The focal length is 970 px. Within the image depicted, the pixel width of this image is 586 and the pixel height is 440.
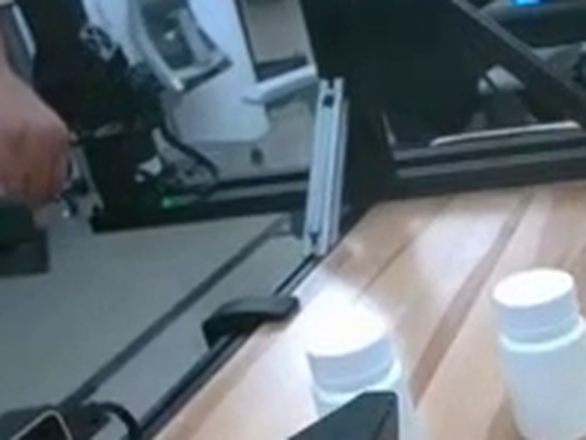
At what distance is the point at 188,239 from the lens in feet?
3.089

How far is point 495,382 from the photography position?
0.480 metres

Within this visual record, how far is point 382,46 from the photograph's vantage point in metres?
0.792

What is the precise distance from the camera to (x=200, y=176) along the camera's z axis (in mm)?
962

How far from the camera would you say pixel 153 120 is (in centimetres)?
91.8

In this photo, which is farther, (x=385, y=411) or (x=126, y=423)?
(x=126, y=423)

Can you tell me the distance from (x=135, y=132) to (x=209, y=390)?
393 millimetres

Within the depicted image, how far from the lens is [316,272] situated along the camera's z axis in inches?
27.62

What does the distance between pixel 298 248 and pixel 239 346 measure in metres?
0.162

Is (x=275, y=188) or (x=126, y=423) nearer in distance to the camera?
(x=126, y=423)

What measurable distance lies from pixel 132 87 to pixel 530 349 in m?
0.568

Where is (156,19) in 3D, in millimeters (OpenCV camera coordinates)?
(-488, -754, 3893)

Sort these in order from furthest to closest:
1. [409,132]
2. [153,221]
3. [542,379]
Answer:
[153,221] → [409,132] → [542,379]

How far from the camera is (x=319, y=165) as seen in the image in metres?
0.788

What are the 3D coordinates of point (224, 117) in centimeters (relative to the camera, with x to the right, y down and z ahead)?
(-23.0, -37.5, 372.9)

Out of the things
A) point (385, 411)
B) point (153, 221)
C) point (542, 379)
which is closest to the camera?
point (385, 411)

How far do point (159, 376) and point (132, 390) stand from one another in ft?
0.065

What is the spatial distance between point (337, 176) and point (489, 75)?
0.492 feet

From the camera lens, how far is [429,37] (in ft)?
2.510

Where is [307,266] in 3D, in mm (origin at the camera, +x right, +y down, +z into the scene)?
(13, 34, 716)

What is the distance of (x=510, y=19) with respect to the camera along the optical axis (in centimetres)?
120.8

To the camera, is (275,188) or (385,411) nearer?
(385,411)

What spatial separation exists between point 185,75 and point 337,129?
306.9cm
